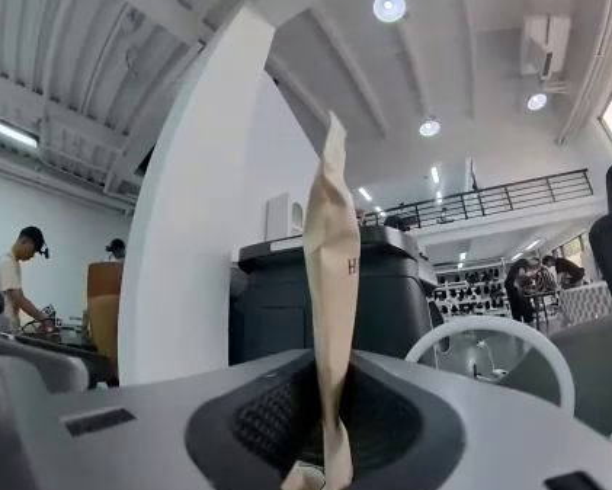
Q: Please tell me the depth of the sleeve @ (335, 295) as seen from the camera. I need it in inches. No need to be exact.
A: 3 inches.
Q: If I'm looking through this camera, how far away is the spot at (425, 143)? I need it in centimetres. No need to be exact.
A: 512 centimetres.
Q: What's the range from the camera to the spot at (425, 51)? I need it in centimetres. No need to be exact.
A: 316 centimetres.
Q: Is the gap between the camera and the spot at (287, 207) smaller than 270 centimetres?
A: Yes.
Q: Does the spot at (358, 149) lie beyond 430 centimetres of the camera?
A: Yes.
